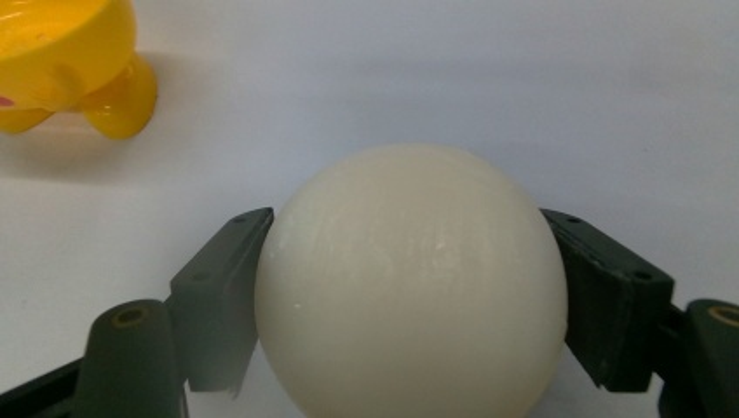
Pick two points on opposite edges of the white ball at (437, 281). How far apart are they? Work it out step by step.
True size ~ 6.3 cm
Edge pixels: (258, 281), (563, 281)
Apparent size = 563 - 258 = 305 px
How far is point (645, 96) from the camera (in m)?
0.152
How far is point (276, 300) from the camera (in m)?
0.075
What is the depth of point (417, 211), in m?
0.073
